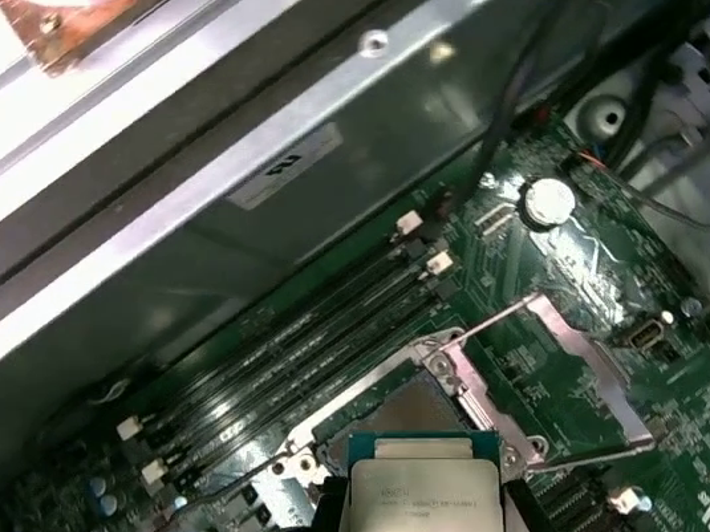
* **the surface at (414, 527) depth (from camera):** 5.4 inches
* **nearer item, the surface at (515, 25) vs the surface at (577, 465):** the surface at (515, 25)
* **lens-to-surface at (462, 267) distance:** 9.0 inches
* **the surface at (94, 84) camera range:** 10.9 inches
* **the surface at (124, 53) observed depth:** 10.9 inches
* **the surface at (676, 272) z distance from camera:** 8.6 inches
